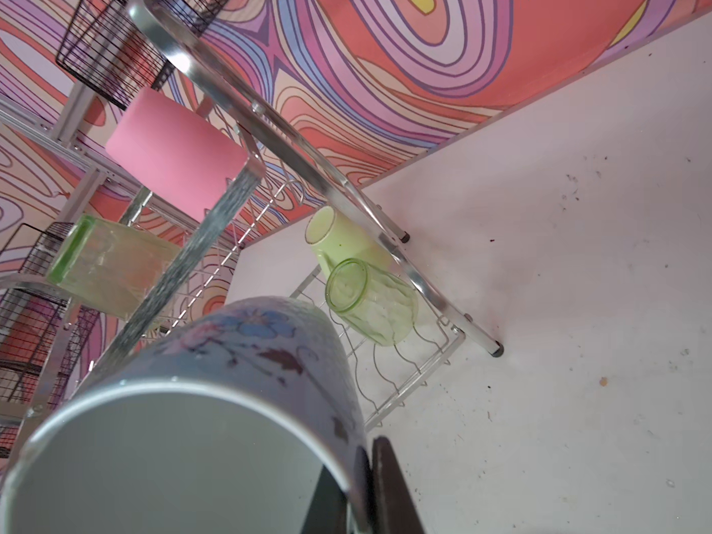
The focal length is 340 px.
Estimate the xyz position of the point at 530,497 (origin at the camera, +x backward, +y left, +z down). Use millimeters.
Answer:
(-308, -157, 195)

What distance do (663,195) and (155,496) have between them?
0.457 metres

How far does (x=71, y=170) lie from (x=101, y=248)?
659mm

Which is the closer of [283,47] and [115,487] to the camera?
[115,487]

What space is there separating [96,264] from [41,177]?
64.2 cm

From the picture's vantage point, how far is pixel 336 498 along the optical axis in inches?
2.78

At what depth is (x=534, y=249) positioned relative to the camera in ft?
1.324

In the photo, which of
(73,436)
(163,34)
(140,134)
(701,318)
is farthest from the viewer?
(701,318)

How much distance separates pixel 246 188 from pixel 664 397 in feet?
1.162

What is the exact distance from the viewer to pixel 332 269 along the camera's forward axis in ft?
1.431

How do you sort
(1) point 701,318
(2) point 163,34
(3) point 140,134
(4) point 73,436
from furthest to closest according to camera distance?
(1) point 701,318
(3) point 140,134
(2) point 163,34
(4) point 73,436

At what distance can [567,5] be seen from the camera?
43.3 centimetres

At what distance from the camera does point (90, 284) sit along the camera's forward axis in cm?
27.9

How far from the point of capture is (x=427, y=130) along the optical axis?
2.003 feet

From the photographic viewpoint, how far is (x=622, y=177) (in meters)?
0.372

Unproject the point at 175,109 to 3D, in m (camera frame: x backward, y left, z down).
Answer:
(-0.264, 0.142, -0.116)

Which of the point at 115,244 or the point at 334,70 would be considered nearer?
the point at 115,244

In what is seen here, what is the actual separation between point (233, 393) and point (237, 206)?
13.9 cm

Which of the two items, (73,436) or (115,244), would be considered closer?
(73,436)

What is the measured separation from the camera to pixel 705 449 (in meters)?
0.253

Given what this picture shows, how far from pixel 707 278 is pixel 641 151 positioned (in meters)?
0.150

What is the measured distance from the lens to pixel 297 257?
2.481ft

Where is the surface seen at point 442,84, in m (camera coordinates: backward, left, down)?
(-0.542, -0.138, -0.275)
